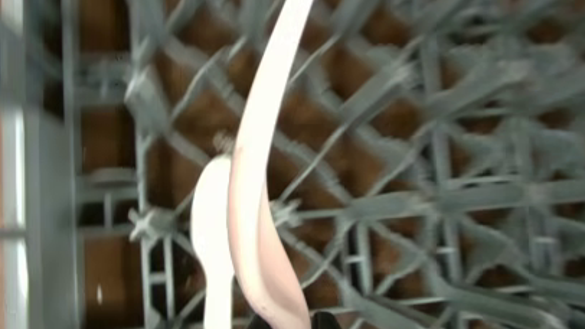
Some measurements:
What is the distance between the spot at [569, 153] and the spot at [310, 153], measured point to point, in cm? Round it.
16 cm.
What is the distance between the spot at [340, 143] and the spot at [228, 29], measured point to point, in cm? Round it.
9 cm.
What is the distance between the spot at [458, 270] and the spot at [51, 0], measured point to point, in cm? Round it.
26 cm.
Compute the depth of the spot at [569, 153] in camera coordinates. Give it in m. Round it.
0.28 m.
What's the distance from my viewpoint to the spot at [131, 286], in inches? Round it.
10 in.
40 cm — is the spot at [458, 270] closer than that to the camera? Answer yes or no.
Yes.
